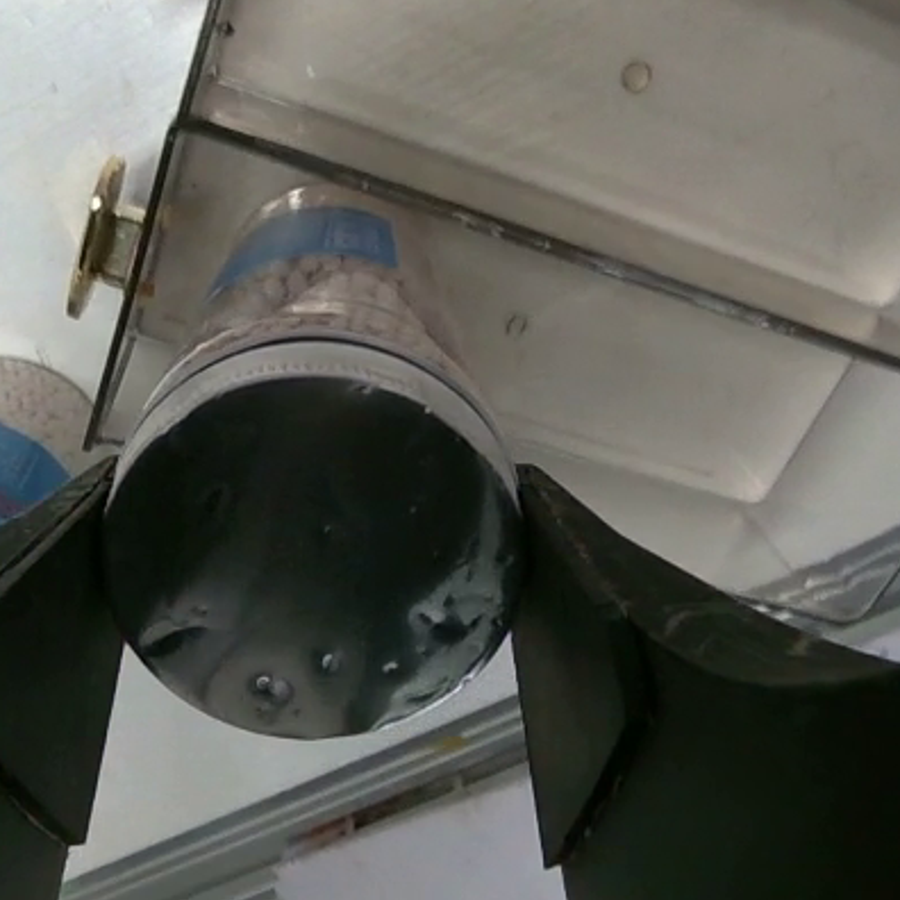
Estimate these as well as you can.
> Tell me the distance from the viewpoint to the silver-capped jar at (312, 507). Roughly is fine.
12 cm
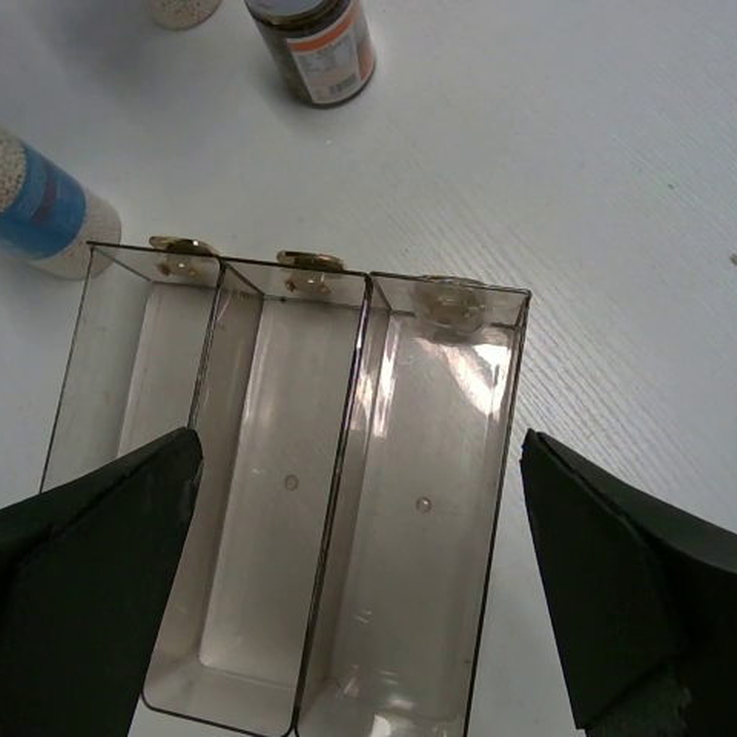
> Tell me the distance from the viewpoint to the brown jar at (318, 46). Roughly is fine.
33 cm
